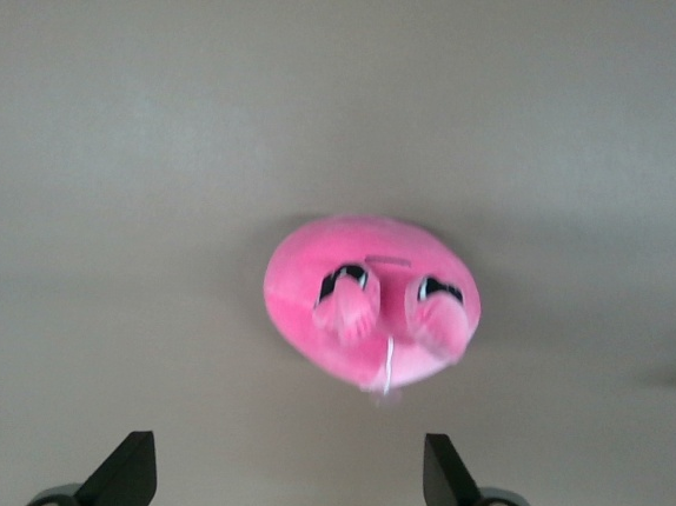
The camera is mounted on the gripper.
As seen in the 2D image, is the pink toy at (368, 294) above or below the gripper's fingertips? Above.
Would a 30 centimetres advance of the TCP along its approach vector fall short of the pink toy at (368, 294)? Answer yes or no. No.
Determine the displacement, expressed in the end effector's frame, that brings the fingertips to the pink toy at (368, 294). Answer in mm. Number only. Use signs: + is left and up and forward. [-42, 46, 135]
